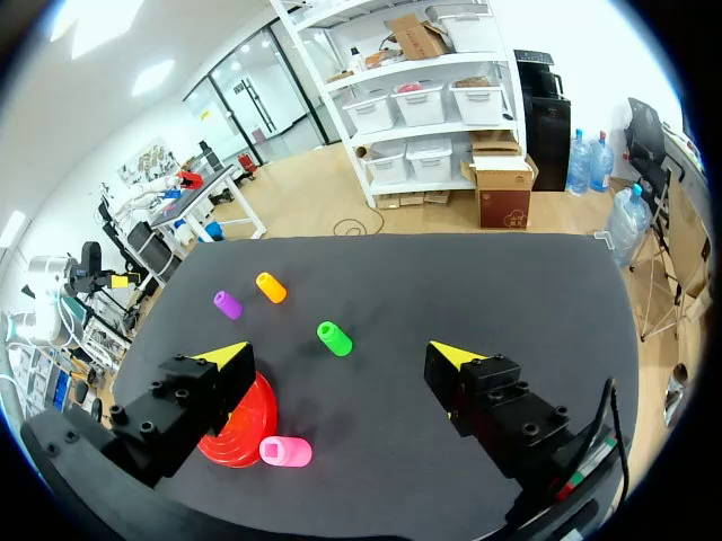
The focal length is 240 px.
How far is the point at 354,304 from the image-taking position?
1.152 feet

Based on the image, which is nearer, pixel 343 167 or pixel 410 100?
pixel 410 100

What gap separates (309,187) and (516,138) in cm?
215.3

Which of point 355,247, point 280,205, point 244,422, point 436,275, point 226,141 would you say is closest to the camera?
point 244,422

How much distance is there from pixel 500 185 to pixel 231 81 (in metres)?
4.441

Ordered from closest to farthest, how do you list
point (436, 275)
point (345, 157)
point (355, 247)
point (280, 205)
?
1. point (436, 275)
2. point (355, 247)
3. point (280, 205)
4. point (345, 157)

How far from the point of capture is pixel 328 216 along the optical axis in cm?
203.9

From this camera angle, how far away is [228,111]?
11.098 feet

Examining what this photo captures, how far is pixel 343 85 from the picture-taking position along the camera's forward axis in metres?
1.224

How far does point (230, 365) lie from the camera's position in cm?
8.2

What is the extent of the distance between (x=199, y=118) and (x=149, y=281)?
3.356m

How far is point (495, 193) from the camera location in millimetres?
1132

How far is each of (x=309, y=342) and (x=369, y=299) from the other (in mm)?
109

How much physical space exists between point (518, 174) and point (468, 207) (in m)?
0.531

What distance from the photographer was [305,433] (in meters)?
0.239

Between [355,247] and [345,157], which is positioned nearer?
[355,247]

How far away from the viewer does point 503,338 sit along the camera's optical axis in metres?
0.229

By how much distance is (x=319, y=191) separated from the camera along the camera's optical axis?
2.455 metres

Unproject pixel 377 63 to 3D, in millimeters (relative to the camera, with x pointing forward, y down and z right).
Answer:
(1121, -1284, 188)

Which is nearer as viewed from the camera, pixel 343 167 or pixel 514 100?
pixel 514 100

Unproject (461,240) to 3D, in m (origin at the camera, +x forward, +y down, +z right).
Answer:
(0.350, -0.037, 0.181)

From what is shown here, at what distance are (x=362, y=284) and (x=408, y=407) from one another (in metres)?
0.199

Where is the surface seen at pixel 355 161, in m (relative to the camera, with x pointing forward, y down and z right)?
(1.620, -0.739, 0.057)
